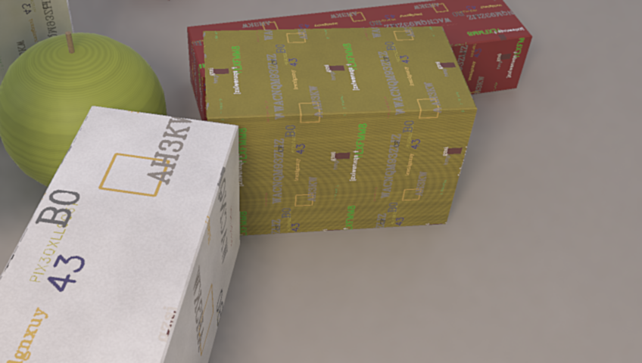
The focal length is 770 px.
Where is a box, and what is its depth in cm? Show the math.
Pixel: (341, 125)
Endpoints: (239, 132), (473, 121)
Size in the image = sqrt((473 - 239)^2 + (132 - 121)^2) = 234 px
Real size ≈ 10.2 cm
Distance = focal length * real size / size in the image = 770 * 10.2 / 234 = 33.6 cm
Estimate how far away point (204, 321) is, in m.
0.300
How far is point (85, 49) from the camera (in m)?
0.350
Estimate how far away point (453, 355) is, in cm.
33.4
